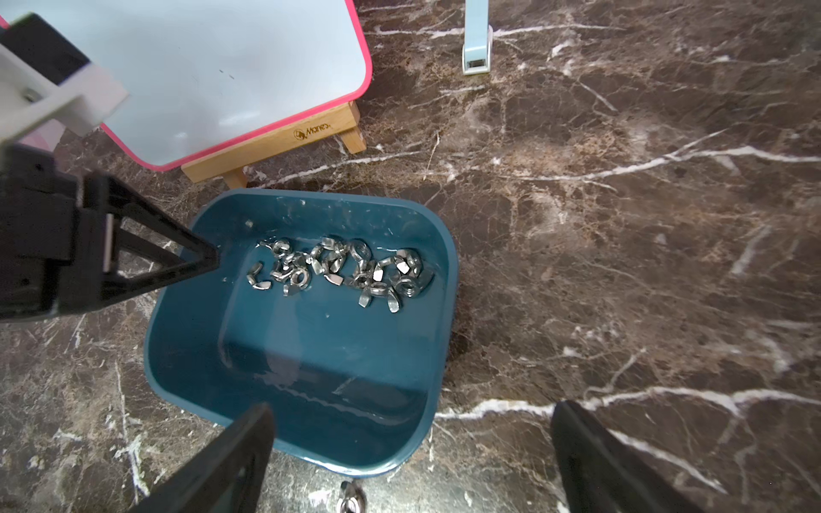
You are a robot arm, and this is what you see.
Assuming the camera doesn't move, which way should the whiteboard at (223, 68) be pushed sideways so it sits in the horizontal centre of the image?
[a] right [b] left
Answer:
[a]
Does forward motion of 40 centimeters put the gripper's fingertips on the far side of the point level with the whiteboard at (223, 68)?
[a] Yes [b] No
Answer:
[a]
Which horizontal way, in image terms, does the wooden stand at (223, 164) need to be moved to align with the gripper?
[a] left [b] right
Answer:
[b]
To reach the wooden stand at (223, 164), which vertical direction in the picture must the whiteboard at (223, 68) travel?
[a] down [b] up
Answer:
[a]
Is it true that advancing the gripper 10 centimeters would make its fingertips overshoot the wooden stand at (223, 164)?
[a] Yes [b] No
Answer:
[b]
